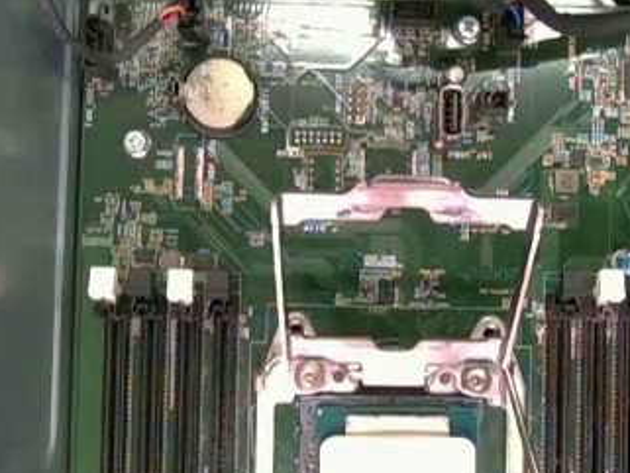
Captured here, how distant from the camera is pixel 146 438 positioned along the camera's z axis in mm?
219

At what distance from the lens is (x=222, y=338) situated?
0.22 m

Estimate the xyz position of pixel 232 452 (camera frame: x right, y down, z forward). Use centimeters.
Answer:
(-2.3, 6.0, 21.9)

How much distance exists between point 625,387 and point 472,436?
1.80 inches

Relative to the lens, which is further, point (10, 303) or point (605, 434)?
point (605, 434)

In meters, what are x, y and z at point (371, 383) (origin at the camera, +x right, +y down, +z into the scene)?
(0.016, 0.041, 0.216)

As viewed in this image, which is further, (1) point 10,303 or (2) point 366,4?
(2) point 366,4

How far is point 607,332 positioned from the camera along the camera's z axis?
0.702 ft

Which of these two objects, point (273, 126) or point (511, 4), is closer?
point (511, 4)

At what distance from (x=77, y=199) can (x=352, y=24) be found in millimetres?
94

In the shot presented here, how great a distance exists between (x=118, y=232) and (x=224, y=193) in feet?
0.11

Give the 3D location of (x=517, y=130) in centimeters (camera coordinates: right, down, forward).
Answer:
(5.9, -3.1, 22.3)

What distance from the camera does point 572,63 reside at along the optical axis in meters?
0.22

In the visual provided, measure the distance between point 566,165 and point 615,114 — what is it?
2.1 cm

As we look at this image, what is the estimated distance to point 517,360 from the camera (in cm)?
21.9

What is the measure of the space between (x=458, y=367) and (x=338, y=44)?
0.10 metres

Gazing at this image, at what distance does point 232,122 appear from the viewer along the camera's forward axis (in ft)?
0.72

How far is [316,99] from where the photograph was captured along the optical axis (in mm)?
226

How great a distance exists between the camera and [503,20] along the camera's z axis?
0.687 ft

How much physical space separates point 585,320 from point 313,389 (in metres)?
0.08

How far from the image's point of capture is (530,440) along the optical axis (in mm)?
216
